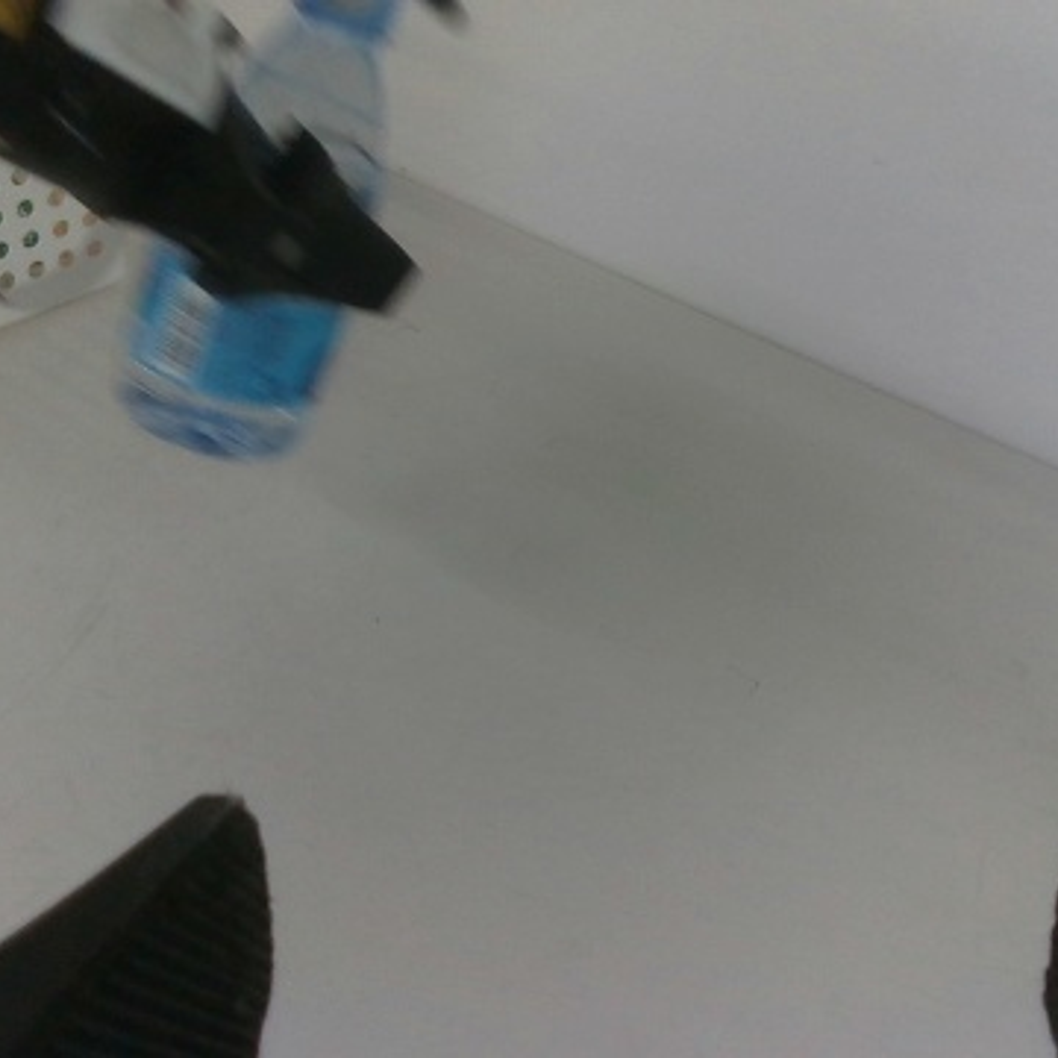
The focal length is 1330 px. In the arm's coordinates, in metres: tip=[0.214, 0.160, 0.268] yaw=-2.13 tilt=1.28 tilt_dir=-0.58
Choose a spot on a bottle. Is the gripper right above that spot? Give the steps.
Bottle: at (233, 327)
Going straight down, the gripper lands: below the picture
Error right in the picture ≈ -0.109 m
Error up in the picture ≈ 0.268 m
Picture right, in the arm's axes = (cos(yaw), sin(yaw)) = (cos(-2.13), sin(-2.13)) = (-0.531, -0.848)
Picture up, in the arm's axes = (-sin(yaw), cos(yaw)) = (0.848, -0.531)
Move = error right × picture right + error up × picture up = -0.109 × (-0.531, -0.848) + 0.268 × (0.848, -0.531) = (0.285, -0.050) m
Target = tip + move = (0.214, 0.160) + (0.285, -0.050) = (0.499, 0.110) m
Length of the move = √(0.285² + (-0.050)²) = 0.289 m
Lined up (within 0.02 m)? 0.289 ≥ 0.02, so no
